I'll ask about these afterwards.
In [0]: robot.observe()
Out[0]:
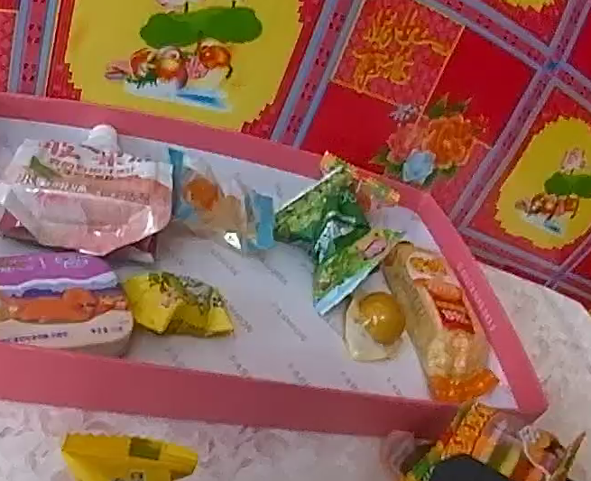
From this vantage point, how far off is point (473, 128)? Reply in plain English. I'd estimate 0.345 meters.
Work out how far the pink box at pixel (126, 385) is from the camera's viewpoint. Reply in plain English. Approximately 0.159 meters.
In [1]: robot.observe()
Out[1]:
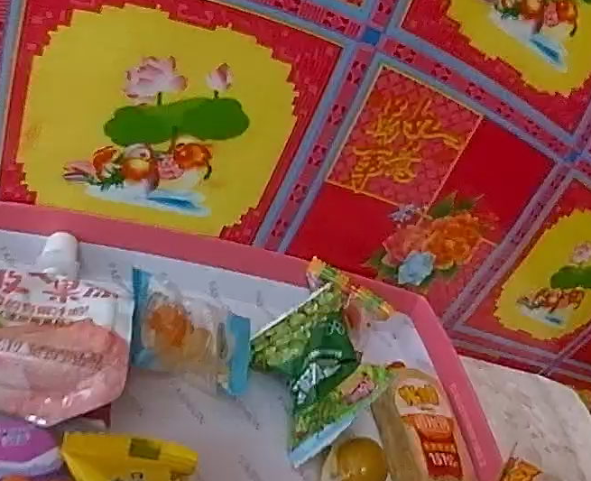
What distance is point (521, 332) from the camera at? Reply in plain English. Roughly 0.383 meters.
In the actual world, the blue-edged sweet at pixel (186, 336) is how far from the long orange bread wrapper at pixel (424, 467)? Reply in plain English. Close to 0.122 meters.
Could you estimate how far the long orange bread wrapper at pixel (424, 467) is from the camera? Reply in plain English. Maybe 0.231 meters.
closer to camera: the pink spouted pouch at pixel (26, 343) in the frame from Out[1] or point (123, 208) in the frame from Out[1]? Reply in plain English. The pink spouted pouch at pixel (26, 343) in the frame from Out[1] is closest.
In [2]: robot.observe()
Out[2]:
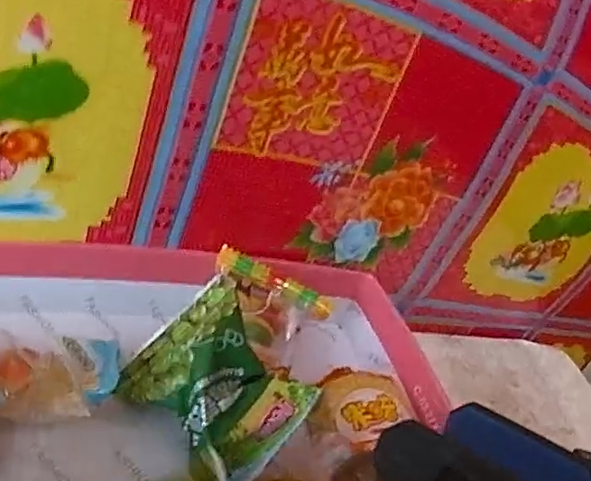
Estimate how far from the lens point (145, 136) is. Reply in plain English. Close to 0.180 meters.
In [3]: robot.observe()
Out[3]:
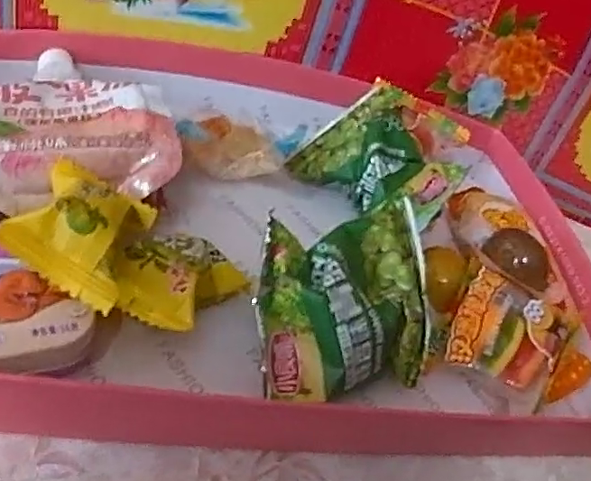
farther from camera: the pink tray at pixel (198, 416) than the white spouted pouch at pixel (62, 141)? no
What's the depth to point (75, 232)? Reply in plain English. Looks like 0.122 meters.
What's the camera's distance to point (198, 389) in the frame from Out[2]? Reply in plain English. Approximately 0.160 meters.
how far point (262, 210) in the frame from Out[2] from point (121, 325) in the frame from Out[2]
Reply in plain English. Roughly 0.073 meters.
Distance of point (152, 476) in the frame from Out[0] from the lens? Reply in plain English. Maybe 0.107 meters.
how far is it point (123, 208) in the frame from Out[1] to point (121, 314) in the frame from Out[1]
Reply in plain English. About 0.070 meters.
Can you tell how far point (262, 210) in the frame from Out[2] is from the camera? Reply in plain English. It's 0.220 meters away.
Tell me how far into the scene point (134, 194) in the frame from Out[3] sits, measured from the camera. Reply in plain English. It's 0.155 meters away.
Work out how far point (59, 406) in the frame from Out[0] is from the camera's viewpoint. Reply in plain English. Close to 0.161 meters.
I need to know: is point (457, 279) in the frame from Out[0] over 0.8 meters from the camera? no
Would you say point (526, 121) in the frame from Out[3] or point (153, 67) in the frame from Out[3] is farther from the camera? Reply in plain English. Point (526, 121) in the frame from Out[3].
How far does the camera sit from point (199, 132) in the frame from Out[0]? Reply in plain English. The depth is 0.300 meters.
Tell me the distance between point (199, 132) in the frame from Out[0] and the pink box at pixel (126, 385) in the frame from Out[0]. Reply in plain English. Just about 0.176 meters.
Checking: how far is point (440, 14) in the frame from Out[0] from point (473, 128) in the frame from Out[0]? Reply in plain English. Approximately 0.080 meters.
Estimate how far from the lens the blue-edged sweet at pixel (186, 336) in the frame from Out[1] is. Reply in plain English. Close to 0.215 meters.
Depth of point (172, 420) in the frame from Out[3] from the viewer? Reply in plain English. Depth: 0.114 meters.
